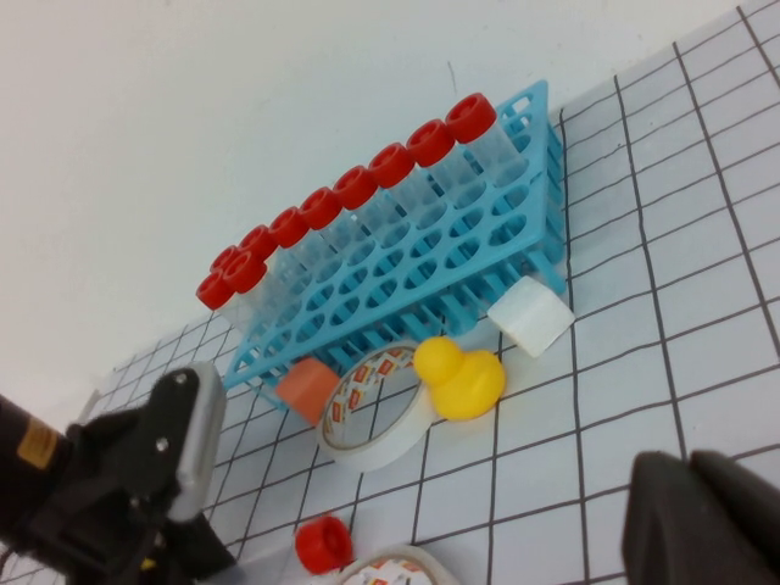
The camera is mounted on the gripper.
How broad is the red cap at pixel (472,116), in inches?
1.1 in
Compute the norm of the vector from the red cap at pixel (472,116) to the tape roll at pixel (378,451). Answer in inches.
7.9 in
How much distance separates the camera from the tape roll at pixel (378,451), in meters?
0.411 m
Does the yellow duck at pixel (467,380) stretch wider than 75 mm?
No
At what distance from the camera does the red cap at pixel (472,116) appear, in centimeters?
43.0 cm
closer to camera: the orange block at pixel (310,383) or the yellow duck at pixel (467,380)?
The yellow duck
